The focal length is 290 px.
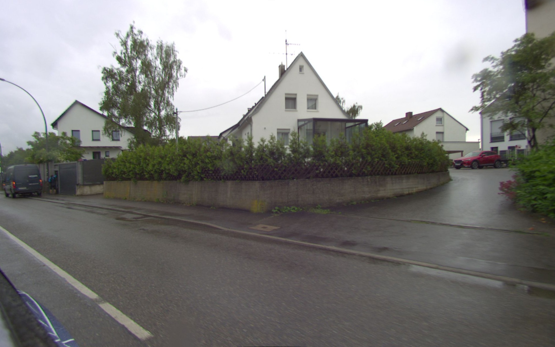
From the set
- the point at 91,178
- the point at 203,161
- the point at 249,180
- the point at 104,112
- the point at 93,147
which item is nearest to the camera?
the point at 249,180

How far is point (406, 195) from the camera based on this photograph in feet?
38.8

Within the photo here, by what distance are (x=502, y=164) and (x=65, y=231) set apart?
31.4m

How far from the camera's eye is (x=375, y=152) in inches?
451

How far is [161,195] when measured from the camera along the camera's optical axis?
13759 millimetres

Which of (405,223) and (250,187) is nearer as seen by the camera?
(405,223)

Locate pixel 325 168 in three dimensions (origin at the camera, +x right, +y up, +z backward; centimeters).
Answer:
(187, 14, -1033)

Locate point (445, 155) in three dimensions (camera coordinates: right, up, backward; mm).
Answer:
(9466, 895, -15827)

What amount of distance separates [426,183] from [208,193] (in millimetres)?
9515

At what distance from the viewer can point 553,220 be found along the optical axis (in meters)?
6.65

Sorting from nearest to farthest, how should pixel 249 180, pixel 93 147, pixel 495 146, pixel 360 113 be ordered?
pixel 249 180, pixel 495 146, pixel 93 147, pixel 360 113

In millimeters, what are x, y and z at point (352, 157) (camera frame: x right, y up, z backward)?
(2969, 551, -10817)

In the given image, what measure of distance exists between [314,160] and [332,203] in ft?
5.43

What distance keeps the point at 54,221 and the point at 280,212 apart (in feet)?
27.0

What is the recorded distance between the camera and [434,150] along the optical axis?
13.6 m

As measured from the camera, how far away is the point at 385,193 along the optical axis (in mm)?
11186

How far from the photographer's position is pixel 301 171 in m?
10.1

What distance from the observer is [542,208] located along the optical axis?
731 cm

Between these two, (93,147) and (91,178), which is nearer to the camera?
(91,178)

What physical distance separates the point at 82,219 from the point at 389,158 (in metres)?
12.1

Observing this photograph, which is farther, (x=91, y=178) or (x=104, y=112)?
(x=104, y=112)

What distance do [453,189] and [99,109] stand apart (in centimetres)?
2951

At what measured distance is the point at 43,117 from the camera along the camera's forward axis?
2670cm
